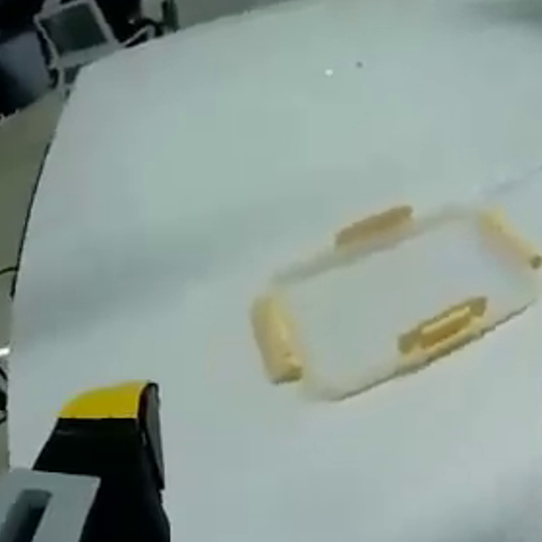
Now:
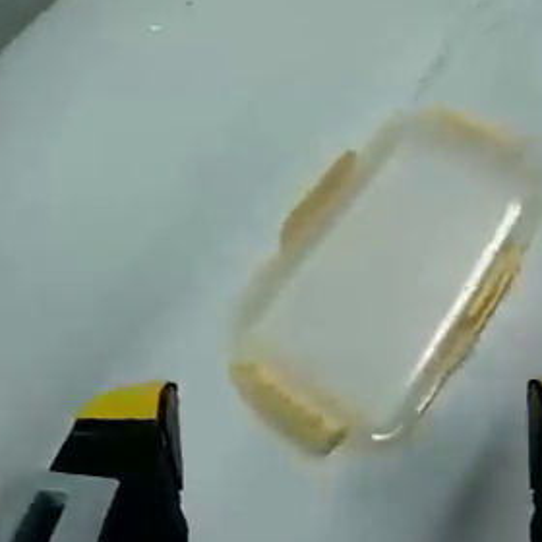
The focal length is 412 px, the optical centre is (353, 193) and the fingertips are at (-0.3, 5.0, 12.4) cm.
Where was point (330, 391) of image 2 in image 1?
[310, 344]
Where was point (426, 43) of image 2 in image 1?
[514, 164]
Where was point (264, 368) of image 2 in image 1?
[275, 306]
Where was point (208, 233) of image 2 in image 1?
[288, 217]
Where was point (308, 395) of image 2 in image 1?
[295, 339]
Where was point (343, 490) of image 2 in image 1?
[288, 411]
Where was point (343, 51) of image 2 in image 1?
[449, 145]
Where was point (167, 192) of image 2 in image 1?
[273, 183]
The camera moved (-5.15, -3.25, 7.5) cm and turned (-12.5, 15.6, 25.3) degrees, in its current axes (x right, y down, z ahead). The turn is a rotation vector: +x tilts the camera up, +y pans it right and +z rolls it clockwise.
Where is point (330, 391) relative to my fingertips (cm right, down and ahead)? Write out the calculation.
Match in image 1: (310, 344)
Lens distortion: large, but it has little effect on this depth
With the camera's turn undone = (310, 344) rotated by (12.5, -15.6, -25.3) degrees = (250, 283)
Shift in y = 283 - 391 = -108 px
Pixels from centre = 283 - 193 = 90 px
Depth = (focal length × move down - pixels from centre × move ahead) / shift = (412 × (-3.25) - 90 × 7.5) / (-108) = (-1339 - 675) / (-108) = -2014 / (-108) = 18.6 cm
Right of the camera ≈ -1.1 cm
Down from the camera ≈ 9.7 cm
Offset = (right, down, depth) - fingertips = (-1.1, 9.7, 18.6) - (-0.3, 5.0, 12.4) = (-0.8, 4.7, 6.2) cm
Between the fingers? no
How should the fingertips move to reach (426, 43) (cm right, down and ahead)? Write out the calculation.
Match in image 1: (514, 164)
Lens distortion: small
With the camera's turn undone = (514, 164) rotated by (12.5, -15.6, -25.3) degrees = (356, 35)
Shift in x = 356 - 426 = -70 px
Pixels from centre = 356 - 353 = 3 px
Depth = (focal length × move right - pixels from centre × move ahead) / shift = (412 × (-5.15) - 3 × 7.5) / (-70) = (-2121.8 - 22.5) / (-70) = -2144.3 / (-70) = 30.6 cm
Right of the camera ≈ 5.8 cm
Down from the camera ≈ -11.8 cm
Offset = (right, down, depth) - fingertips = (5.8, -11.8, 30.6) - (-0.3, 5.0, 12.4) = (6.1, -16.8, 18.2) cm
Between the fingers? no
